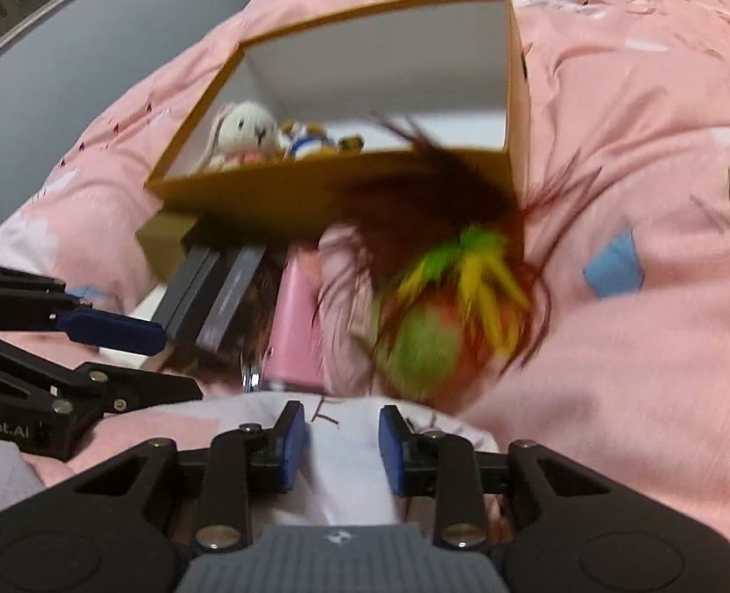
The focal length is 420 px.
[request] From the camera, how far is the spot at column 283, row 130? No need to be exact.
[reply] About 38cm.
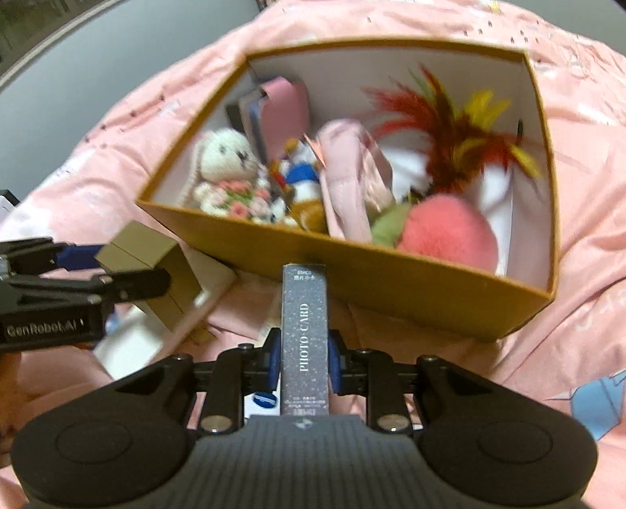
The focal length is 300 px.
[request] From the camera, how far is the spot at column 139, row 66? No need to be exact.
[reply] About 113cm.
